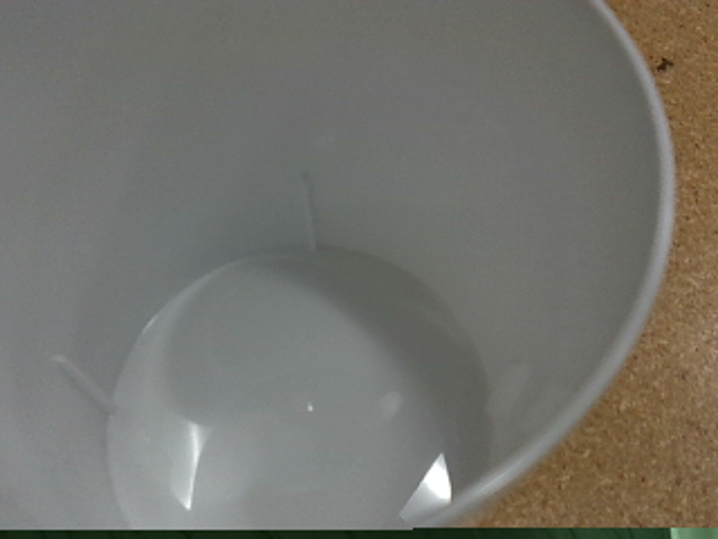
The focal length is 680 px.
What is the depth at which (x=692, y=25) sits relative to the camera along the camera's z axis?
10.62 inches

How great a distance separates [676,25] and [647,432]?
0.556 feet

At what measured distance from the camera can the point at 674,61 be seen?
260mm

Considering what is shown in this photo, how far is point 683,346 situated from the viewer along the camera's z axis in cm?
19.7

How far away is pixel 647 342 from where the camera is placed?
0.649 feet

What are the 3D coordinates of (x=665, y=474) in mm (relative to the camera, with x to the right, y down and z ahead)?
(75, 53, 177)

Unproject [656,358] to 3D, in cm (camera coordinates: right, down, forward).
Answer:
(8.1, 2.5, 19.5)

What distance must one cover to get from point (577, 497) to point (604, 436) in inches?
0.73

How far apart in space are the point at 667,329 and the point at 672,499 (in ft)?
0.163

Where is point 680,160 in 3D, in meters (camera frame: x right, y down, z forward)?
(0.105, -0.037, 0.234)

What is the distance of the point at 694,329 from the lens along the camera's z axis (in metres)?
0.200

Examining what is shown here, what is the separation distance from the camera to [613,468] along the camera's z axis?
7.02 inches

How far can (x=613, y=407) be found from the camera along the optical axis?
0.187 m

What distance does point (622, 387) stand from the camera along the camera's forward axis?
0.190 meters

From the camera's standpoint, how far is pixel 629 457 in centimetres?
18.0
